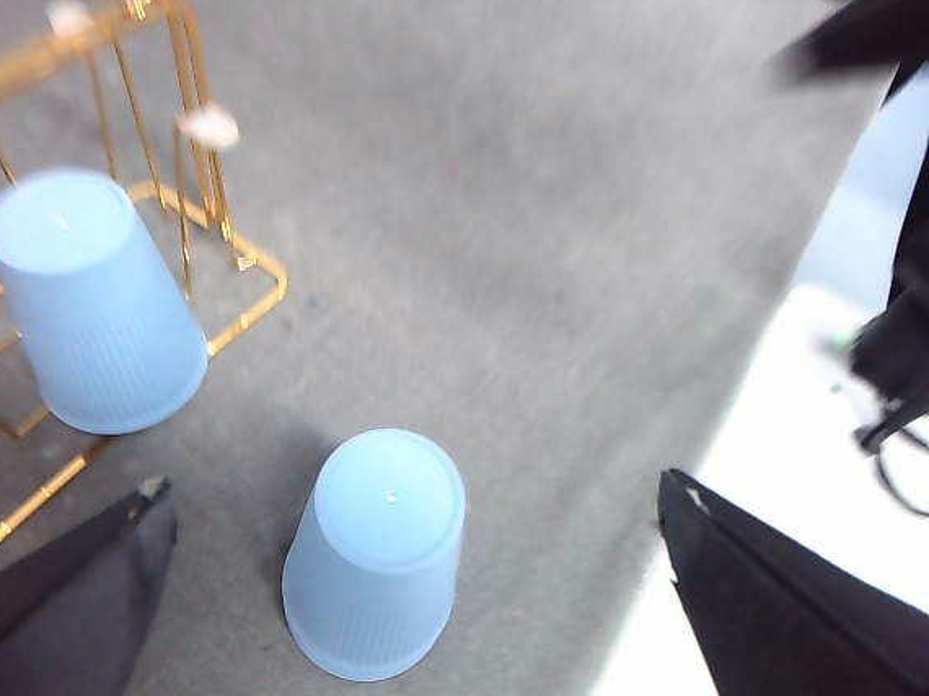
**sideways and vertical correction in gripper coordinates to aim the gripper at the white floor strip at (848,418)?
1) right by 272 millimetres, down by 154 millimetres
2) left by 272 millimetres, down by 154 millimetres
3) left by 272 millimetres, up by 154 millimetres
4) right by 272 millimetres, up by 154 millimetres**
1

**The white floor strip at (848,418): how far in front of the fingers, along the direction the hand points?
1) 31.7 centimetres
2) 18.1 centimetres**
1

